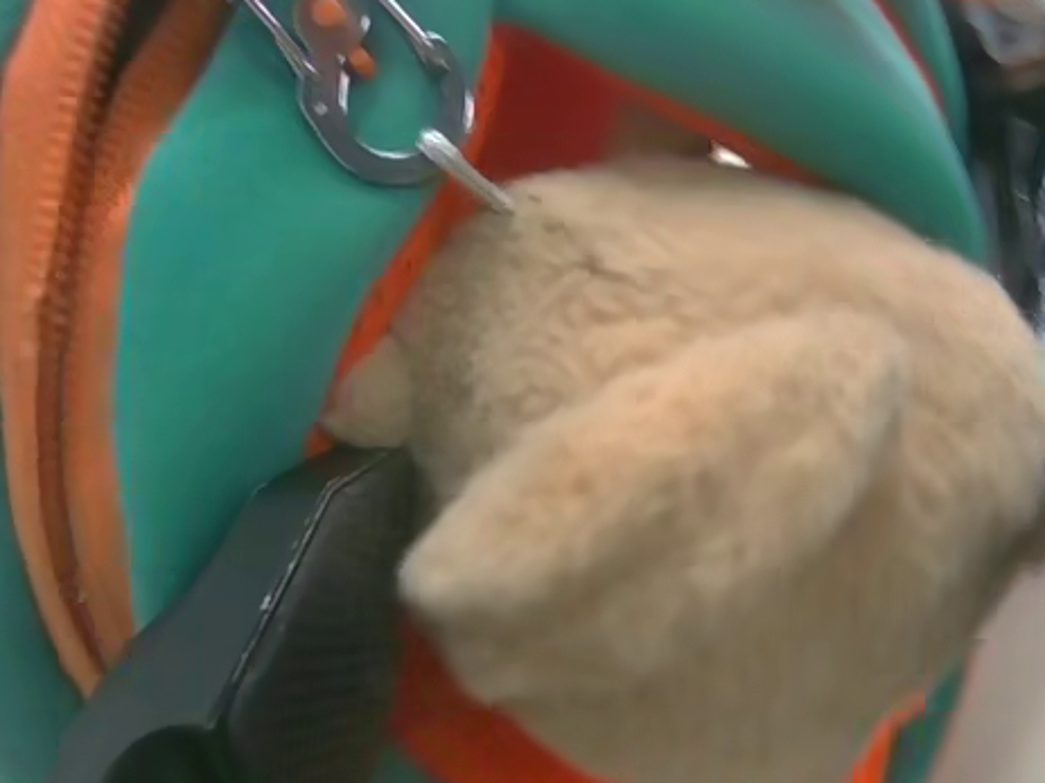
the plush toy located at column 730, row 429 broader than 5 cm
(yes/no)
yes
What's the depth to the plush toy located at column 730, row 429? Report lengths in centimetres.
6.9
